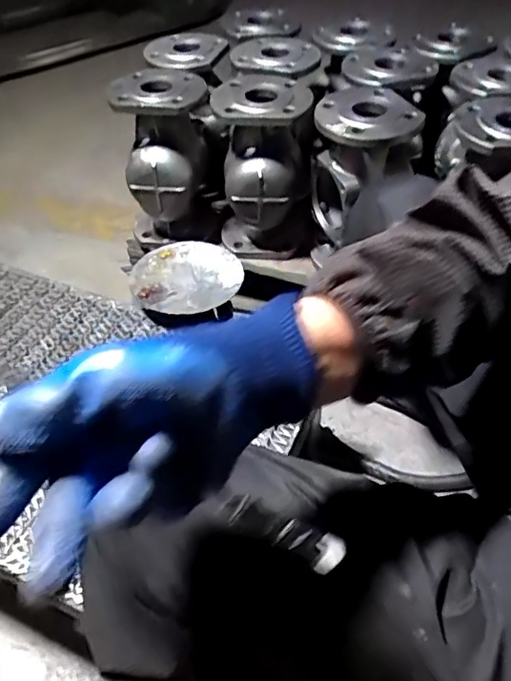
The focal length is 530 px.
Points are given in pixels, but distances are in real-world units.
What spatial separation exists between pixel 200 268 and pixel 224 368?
0.58 m

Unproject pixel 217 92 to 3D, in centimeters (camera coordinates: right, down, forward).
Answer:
(-5.7, -37.1, 80.2)

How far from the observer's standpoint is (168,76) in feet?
2.77

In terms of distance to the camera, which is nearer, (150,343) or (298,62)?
(150,343)

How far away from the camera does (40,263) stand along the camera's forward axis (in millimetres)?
1372

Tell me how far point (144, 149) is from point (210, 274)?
10.03 inches

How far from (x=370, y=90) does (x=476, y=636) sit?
0.74 metres

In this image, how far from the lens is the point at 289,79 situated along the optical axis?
2.833 ft

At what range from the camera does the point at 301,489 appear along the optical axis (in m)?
0.38

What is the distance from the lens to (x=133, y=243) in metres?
1.06

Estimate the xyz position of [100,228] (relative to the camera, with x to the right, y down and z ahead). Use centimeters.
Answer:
(-39.8, -28.8, 137.4)

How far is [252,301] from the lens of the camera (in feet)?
3.31

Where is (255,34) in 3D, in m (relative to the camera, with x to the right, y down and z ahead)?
(-0.001, -0.549, 0.961)

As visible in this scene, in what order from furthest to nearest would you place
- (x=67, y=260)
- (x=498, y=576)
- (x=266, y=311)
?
(x=67, y=260) > (x=498, y=576) > (x=266, y=311)

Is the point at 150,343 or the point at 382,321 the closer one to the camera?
the point at 150,343

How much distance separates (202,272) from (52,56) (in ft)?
5.45

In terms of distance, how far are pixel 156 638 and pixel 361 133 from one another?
0.65 metres

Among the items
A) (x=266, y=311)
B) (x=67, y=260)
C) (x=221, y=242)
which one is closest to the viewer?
(x=266, y=311)

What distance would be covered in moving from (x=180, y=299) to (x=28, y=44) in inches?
73.61

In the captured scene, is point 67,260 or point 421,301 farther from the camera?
point 67,260

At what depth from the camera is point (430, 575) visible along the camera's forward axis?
33.5cm

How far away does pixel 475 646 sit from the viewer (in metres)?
0.32

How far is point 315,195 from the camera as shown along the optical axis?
2.986 feet
